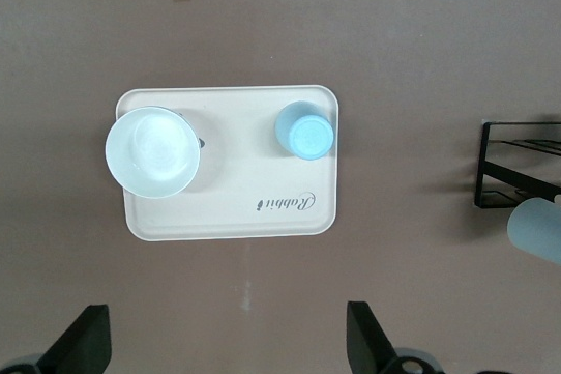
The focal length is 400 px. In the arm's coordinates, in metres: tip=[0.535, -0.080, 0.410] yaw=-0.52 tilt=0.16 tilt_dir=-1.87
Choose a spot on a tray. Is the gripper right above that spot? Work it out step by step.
Tray: at (251, 190)
Spot straight below the gripper: (237, 132)
Gap right in the picture: about 0.017 m
Gap up in the picture: about -0.086 m
Picture right, in the arm's axes = (cos(yaw), sin(yaw)) = (cos(-0.52), sin(-0.52)) = (0.868, -0.497)
Picture up, in the arm's axes = (-sin(yaw), cos(yaw)) = (0.497, 0.868)
Move = gap right * picture right + gap up * picture up = 0.017 * (0.868, -0.497) + (-0.086) * (0.497, 0.868) = (-0.028, -0.083) m
New position = tip + move = (0.535, -0.080) + (-0.028, -0.083) = (0.507, -0.163) m
Distance to move = sqrt((-0.028)^2 + (-0.083)^2) = 0.088 m
Lined up (within 0.02 m)? 0.088 >= 0.02, so no
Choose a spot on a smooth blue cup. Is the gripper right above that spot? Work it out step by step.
Smooth blue cup: at (304, 131)
Spot straight below the gripper: (237, 132)
Gap right in the picture: about 0.081 m
Gap up in the picture: about 0.016 m
Picture right, in the arm's axes = (cos(yaw), sin(yaw)) = (cos(-0.52), sin(-0.52)) = (0.868, -0.497)
Picture up, in the arm's axes = (-sin(yaw), cos(yaw)) = (0.497, 0.868)
Move = gap right * picture right + gap up * picture up = 0.081 * (0.868, -0.497) + 0.016 * (0.497, 0.868) = (0.078, -0.026) m
New position = tip + move = (0.535, -0.080) + (0.078, -0.026) = (0.613, -0.106) m
Distance to move = sqrt(0.078^2 + (-0.026)^2) = 0.082 m
Lined up (within 0.02 m)? 0.082 >= 0.02, so no
